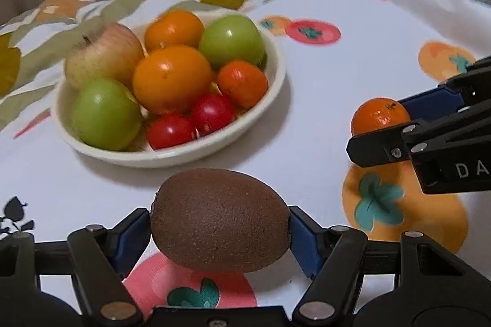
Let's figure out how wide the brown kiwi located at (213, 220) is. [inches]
2.3
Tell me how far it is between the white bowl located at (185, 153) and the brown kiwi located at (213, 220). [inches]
3.3
